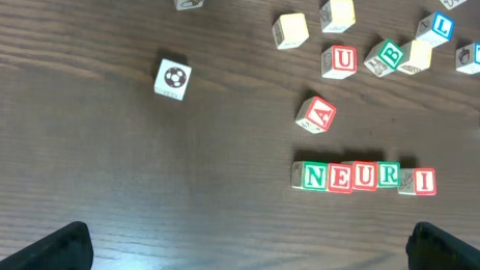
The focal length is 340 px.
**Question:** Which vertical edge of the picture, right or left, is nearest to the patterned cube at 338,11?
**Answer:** Right.

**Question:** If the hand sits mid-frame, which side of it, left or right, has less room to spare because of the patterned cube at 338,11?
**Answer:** Right.

